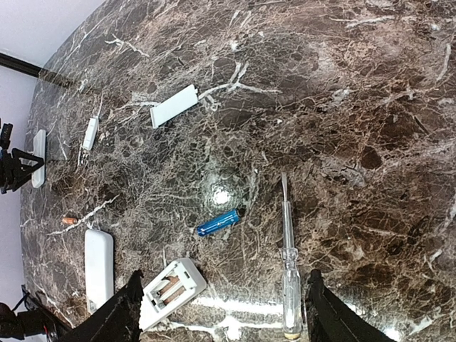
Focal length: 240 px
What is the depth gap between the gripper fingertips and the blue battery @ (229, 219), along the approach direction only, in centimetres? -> I'd say 9.6 centimetres.
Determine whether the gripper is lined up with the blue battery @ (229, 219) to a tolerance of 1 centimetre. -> Nope.
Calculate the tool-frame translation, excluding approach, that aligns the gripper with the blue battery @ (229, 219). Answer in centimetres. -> It's 0.6 centimetres right and 3.1 centimetres down.
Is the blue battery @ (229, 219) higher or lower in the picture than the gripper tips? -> In the picture, the blue battery @ (229, 219) appears higher than the gripper tips.
